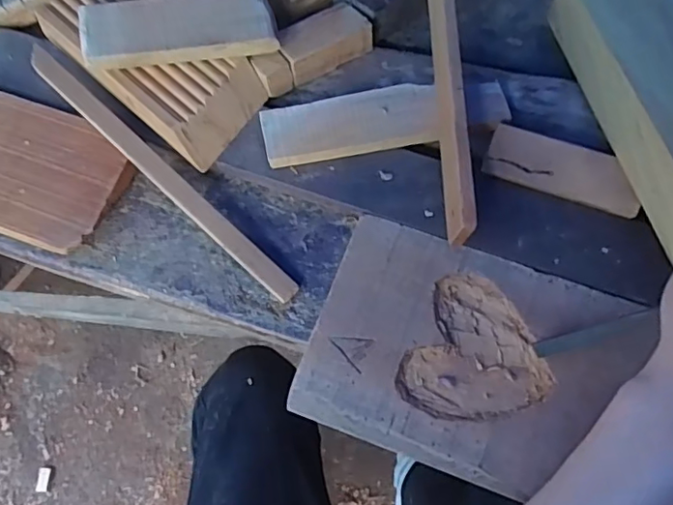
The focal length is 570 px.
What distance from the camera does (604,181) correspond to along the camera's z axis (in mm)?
419

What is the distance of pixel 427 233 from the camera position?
0.42 meters

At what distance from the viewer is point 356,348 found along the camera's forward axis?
15.54 inches

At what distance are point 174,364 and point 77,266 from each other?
2.242 ft

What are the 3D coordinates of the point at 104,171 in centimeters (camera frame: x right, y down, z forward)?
(-17.9, -6.2, 43.3)

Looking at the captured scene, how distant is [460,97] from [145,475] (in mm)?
899

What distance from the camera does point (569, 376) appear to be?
1.284 ft

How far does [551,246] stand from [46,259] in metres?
0.38

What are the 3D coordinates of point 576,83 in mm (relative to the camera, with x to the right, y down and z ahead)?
(189, -133, 459)

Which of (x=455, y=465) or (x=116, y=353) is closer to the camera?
(x=455, y=465)

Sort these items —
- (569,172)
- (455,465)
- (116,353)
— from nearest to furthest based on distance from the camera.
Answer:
1. (455,465)
2. (569,172)
3. (116,353)

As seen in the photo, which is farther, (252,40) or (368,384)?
(252,40)

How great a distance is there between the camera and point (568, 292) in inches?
16.02

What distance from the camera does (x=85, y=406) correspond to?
3.447 ft

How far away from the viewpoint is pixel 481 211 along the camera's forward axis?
1.386 feet

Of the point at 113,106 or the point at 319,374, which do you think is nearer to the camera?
the point at 319,374

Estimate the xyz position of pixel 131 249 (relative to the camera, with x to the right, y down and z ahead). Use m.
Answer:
(-0.160, -0.003, 0.437)

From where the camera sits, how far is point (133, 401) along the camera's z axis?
3.461 feet

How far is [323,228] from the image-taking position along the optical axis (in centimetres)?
44.1

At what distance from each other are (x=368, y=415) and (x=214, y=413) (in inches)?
8.93

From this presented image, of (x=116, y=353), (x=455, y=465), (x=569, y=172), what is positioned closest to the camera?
(x=455, y=465)

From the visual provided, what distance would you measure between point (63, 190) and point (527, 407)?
370mm

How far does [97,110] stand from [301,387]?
10.40 inches
